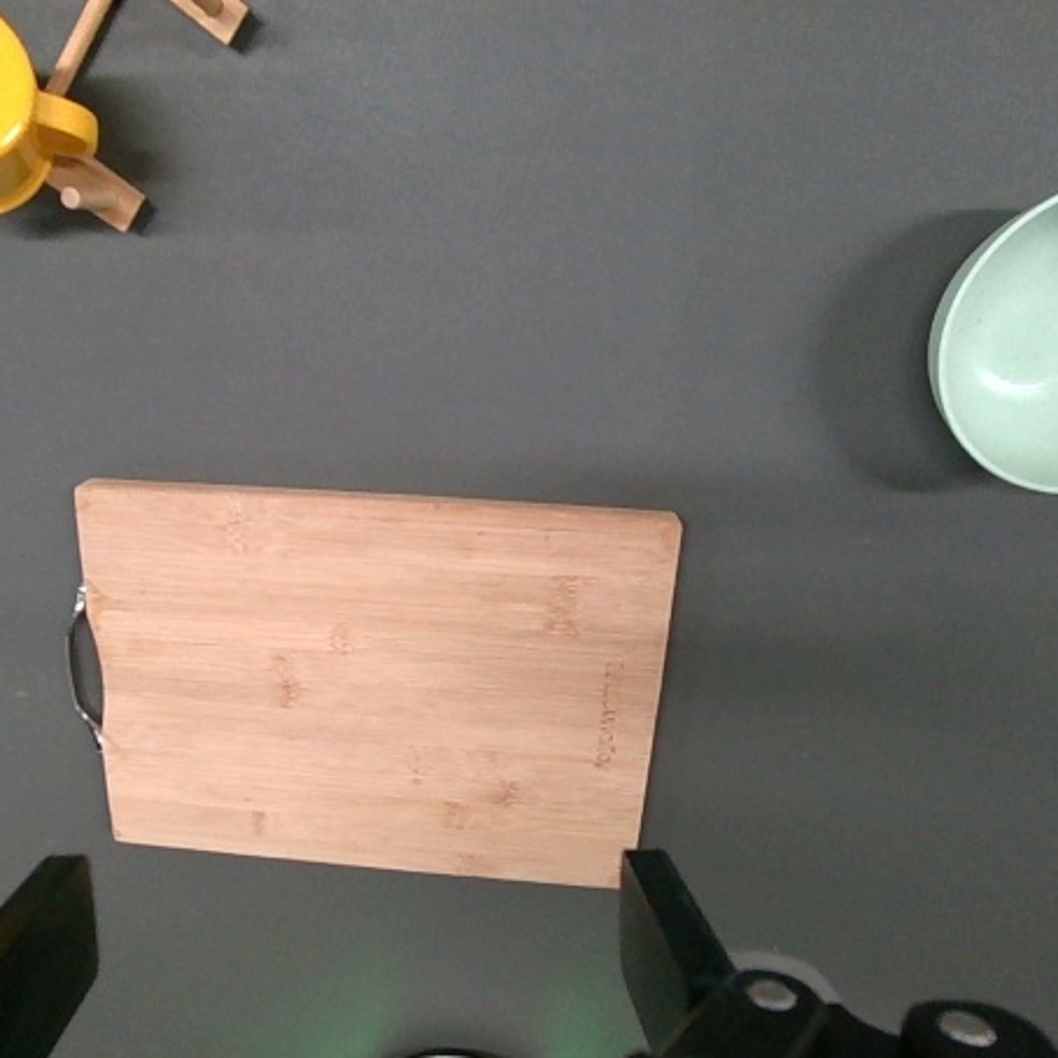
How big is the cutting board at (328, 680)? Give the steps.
Real span: about 32.5 cm
Edge pixels: (102, 667), (658, 700)
Span in pixels = sqrt((658 - 102)^2 + (700 - 667)^2) = 557 px
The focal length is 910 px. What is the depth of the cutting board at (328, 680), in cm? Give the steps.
Depth = focal length * real span / span in pixels = 910 * 32.5 / 557 = 53.1 cm
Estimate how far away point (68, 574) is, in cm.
53.2
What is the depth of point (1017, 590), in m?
0.48
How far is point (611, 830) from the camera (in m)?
0.54
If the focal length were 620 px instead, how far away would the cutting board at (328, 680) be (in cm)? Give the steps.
Depth = focal length * real span / span in pixels = 620 * 32.5 / 557 = 36.2 cm
